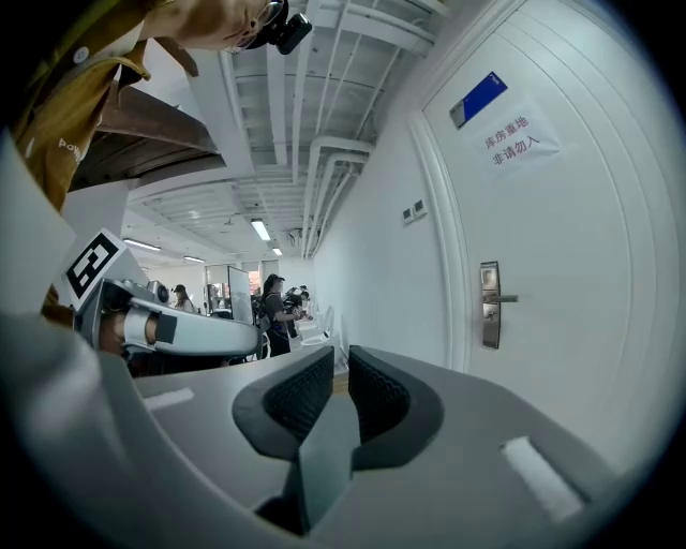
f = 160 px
I want to know how far the spot at (319,338) is from the camera. Tell me briefly. I'd estimate 255cm.
How far away from the viewer does the spot at (283,272) sit? Tell me briefly. Close to 388cm.
Give me the range from the camera to the spot at (224,137). Tell me briefly. The camera is 96cm from the spot at (224,137).
Between the spot at (348,293) and the spot at (289,134), which is further from where the shot was taken? Tell me briefly. The spot at (348,293), by depth.
In this photo, does the spot at (422,139) lie less than 170cm from the point the shot was taken from? yep
Measure how far the spot at (319,338) and the spot at (422,139) are from each other. Tell me briefly. They're about 273cm apart.
What's the straight distance from the spot at (348,293) over to the spot at (289,134)? Tell me briefly. Around 189cm.
